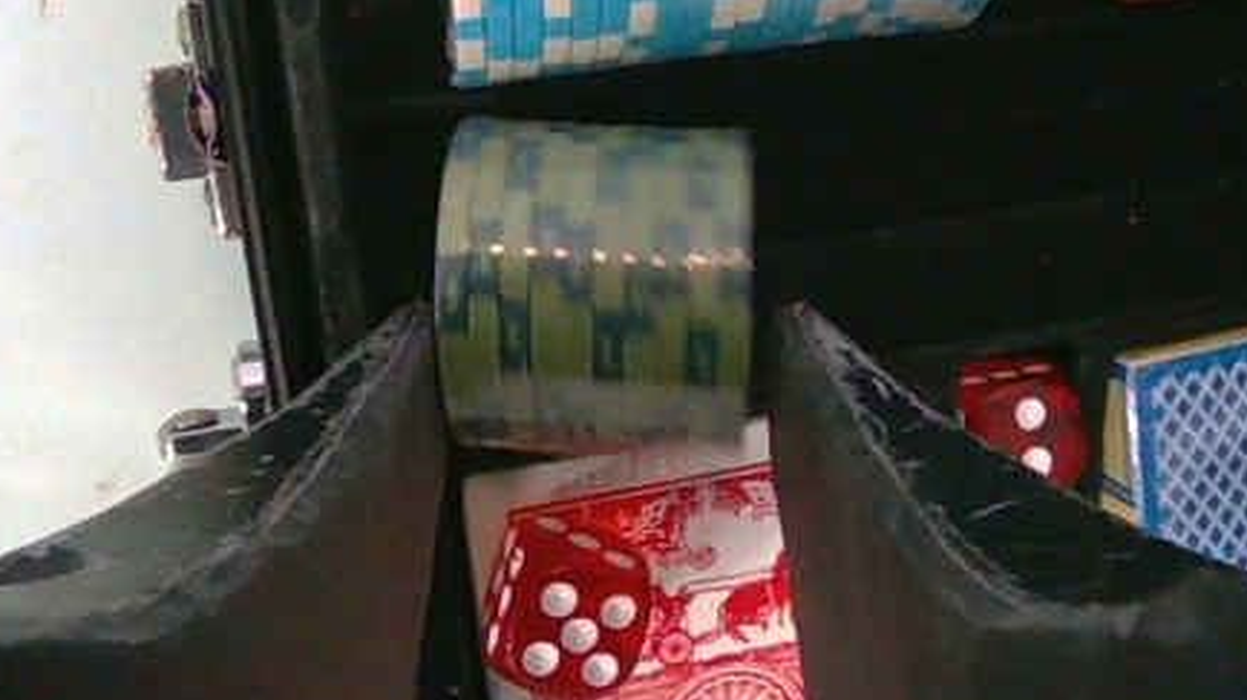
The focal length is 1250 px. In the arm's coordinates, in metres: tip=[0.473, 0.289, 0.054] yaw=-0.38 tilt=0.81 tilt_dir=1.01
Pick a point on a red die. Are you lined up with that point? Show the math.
Red die: pixel (1015, 387)
Where the gripper would land if lowered vertically: (600, 329)
Gap right in the image ~ 0.063 m
Gap up in the image ~ -0.016 m
Image right, in the arm's axes = (cos(yaw), sin(yaw)) = (cos(-0.38), sin(-0.38)) = (0.929, -0.371)
Image up, in the arm's axes = (-sin(yaw), cos(yaw)) = (0.371, 0.929)
Move = gap right * image right + gap up * image up = 0.063 * (0.929, -0.371) + (-0.016) * (0.371, 0.929) = (0.053, -0.038) m
New position = tip + move = (0.473, 0.289) + (0.053, -0.038) = (0.526, 0.251) m
Length of the move = sqrt(0.053**2 + (-0.038)**2) = 0.065 m
Lined up (within 0.02 m)? 0.065 >= 0.02, so no
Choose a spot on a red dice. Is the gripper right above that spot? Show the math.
Red dice: pixel (574, 583)
Where the gripper would land if lowered vertically: (600, 329)
Gap right in the image ~ -0.003 m
Gap up in the image ~ -0.032 m
Image right, in the arm's axes = (cos(yaw), sin(yaw)) = (cos(-0.38), sin(-0.38)) = (0.929, -0.371)
Image up, in the arm's axes = (-sin(yaw), cos(yaw)) = (0.371, 0.929)
Move = gap right * image right + gap up * image up = -0.003 * (0.929, -0.371) + (-0.032) * (0.371, 0.929) = (-0.015, -0.029) m
New position = tip + move = (0.473, 0.289) + (-0.015, -0.029) = (0.458, 0.260) m
Length of the move = sqrt((-0.015)**2 + (-0.029)**2) = 0.033 m
Lined up (within 0.02 m)? 0.033 >= 0.02, so no
